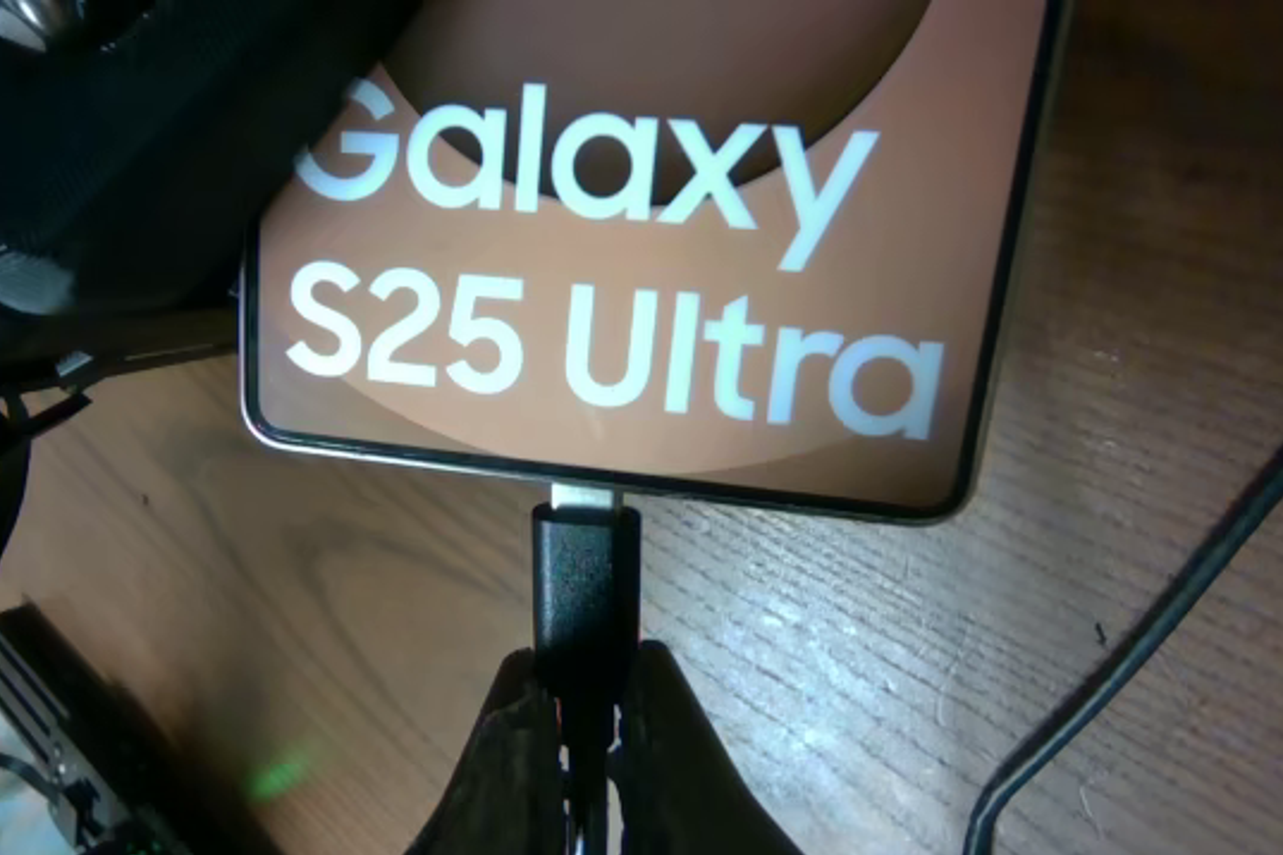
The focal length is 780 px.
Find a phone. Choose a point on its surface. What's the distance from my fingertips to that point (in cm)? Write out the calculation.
Where the fingertips would meet: pixel (567, 711), depth ~ 9.5 cm
Phone: pixel (631, 249), depth ~ 7.4 cm
Ahead = object depth - fingertip depth = 7.4 - 9.5 = -2.1 cm
Right of the fingertips ~ 0.6 cm
Down from the fingertips ~ -5.2 cm
Straight-line distance = sqrt(ahead**2 + right**2 + down**2) = sqrt((-2.1)**2 + 0.6**2 + (-5.2)**2) = 5.6 cm
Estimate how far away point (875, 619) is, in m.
0.185
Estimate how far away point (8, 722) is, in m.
0.462
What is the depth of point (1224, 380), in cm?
14.2
